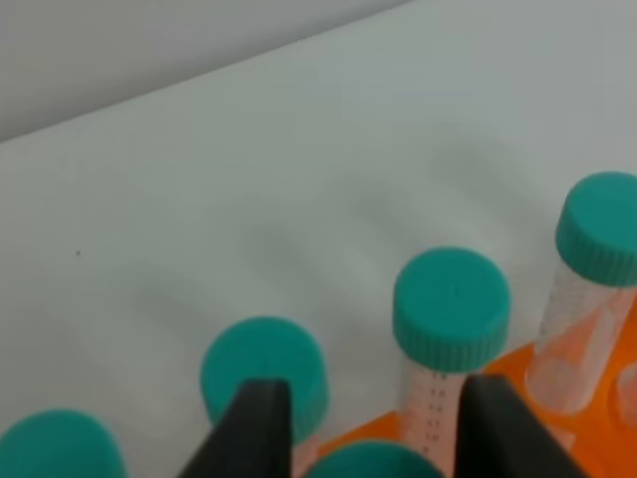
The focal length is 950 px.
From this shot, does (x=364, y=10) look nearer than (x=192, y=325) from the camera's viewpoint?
No

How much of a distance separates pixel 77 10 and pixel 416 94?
14.7 centimetres

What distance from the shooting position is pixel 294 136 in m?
0.398

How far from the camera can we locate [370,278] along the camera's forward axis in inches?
13.76

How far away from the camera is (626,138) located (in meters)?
0.404

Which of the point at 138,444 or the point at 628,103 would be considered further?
the point at 628,103

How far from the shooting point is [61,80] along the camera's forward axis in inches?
15.95

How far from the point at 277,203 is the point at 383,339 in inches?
2.96

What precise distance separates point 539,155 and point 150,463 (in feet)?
0.664

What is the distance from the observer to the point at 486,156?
393 millimetres

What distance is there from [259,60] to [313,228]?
10.5 centimetres

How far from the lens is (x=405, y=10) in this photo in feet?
1.509

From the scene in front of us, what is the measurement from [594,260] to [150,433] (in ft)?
0.535

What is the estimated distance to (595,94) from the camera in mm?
423

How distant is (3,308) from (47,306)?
15 millimetres

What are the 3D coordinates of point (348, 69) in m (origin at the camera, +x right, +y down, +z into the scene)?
(0.014, -0.077, 0.428)

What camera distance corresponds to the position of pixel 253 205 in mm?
373

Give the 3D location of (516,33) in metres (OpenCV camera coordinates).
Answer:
(0.094, -0.098, 0.449)

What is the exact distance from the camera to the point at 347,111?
410 millimetres

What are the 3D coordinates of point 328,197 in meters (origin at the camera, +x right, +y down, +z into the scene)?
(0.004, -0.016, 0.376)
